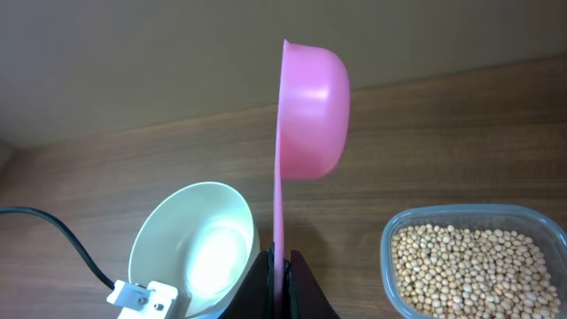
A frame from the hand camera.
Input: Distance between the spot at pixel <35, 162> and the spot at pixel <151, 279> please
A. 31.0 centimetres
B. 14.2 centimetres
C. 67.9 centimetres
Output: C
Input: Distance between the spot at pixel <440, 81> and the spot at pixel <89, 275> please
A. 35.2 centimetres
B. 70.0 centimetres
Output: B
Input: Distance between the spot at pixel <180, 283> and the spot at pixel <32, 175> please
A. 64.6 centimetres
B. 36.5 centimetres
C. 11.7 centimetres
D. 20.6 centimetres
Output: A
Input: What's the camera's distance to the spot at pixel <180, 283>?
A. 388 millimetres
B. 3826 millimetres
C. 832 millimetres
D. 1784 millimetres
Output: A
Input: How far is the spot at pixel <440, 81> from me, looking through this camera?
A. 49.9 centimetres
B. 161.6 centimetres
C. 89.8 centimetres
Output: A
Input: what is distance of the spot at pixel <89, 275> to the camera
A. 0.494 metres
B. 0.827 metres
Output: A
